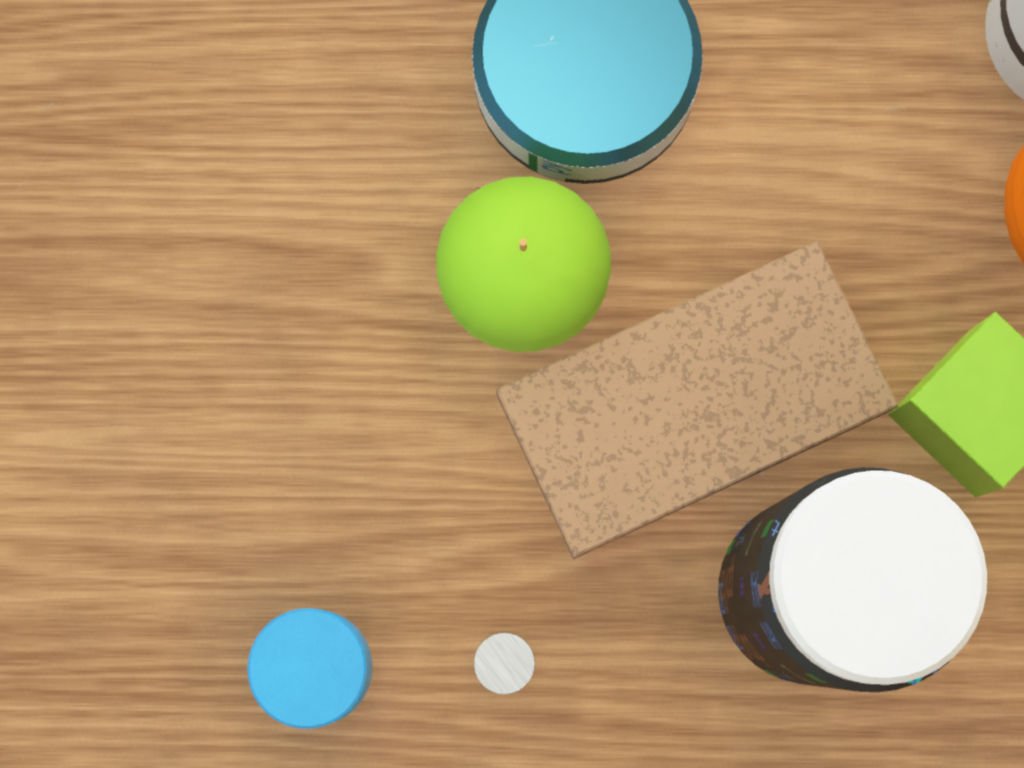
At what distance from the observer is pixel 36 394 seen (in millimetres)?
743

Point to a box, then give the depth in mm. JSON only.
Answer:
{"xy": [695, 399], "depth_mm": 719}

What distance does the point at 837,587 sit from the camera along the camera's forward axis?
0.578 metres

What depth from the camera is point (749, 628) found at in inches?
25.60

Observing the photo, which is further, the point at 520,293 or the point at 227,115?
the point at 227,115

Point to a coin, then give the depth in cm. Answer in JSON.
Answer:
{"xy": [504, 663], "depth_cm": 72.6}

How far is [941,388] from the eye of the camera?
0.695 m

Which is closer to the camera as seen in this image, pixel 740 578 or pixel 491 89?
pixel 740 578

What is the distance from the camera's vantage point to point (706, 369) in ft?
2.365

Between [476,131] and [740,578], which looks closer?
[740,578]

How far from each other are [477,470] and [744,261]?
129 mm

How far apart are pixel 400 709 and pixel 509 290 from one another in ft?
0.532

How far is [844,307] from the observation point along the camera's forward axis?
2.374ft

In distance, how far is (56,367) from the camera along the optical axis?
2.443 ft

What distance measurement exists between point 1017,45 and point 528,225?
0.633 ft

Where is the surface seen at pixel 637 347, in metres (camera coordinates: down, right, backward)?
(-0.013, 0.046, -0.722)

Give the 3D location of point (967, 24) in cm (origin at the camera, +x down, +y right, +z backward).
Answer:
(-13.8, 17.5, -75.9)

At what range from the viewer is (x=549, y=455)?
0.717 m

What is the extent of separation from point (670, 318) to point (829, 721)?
0.159m
